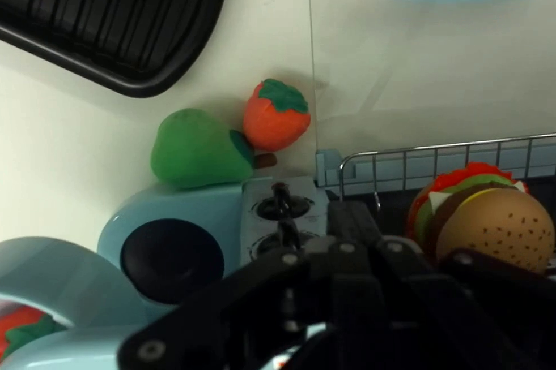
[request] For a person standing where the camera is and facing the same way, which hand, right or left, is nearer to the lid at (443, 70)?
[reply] right
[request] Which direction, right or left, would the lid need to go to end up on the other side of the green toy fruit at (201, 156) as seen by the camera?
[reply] left
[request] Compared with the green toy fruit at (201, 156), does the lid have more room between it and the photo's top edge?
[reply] no
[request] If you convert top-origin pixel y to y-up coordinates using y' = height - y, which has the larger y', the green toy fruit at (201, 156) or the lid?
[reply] the lid
